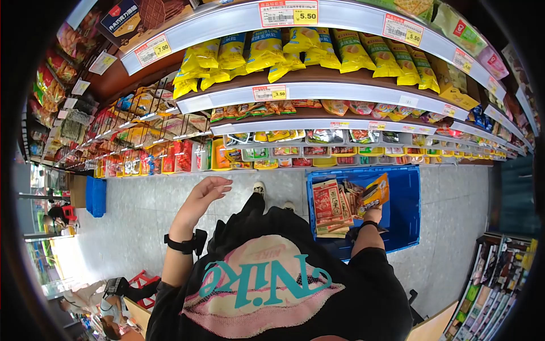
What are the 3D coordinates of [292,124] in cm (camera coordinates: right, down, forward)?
(3.7, -16.1, 53.1)

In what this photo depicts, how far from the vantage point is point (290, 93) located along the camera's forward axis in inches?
13.58

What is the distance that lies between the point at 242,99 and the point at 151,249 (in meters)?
2.11

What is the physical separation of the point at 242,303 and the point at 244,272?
0.206ft

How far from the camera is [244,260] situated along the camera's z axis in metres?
0.28

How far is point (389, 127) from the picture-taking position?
0.51 meters

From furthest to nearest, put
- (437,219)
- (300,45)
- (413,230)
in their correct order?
(437,219) → (413,230) → (300,45)

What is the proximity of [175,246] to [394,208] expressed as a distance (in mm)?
1070

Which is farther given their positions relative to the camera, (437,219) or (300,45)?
(437,219)

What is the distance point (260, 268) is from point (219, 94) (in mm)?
359

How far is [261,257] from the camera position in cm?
29.6

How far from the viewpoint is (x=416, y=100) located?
1.033 feet

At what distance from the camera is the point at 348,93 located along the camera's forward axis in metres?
0.34

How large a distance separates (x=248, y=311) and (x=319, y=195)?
26.79 inches

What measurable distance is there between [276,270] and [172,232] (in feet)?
0.82

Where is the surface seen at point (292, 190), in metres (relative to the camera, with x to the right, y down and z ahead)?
(0.098, 0.119, 1.423)

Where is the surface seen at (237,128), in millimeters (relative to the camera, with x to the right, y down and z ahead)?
(-141, -157, 547)

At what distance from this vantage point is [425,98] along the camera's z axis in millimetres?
309

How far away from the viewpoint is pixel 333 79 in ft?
1.06

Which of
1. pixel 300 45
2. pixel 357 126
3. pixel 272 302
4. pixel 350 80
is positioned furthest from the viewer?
pixel 357 126

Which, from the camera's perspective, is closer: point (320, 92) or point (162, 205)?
point (320, 92)

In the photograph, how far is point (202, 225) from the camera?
142.0 centimetres

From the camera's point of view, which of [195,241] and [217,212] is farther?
[217,212]
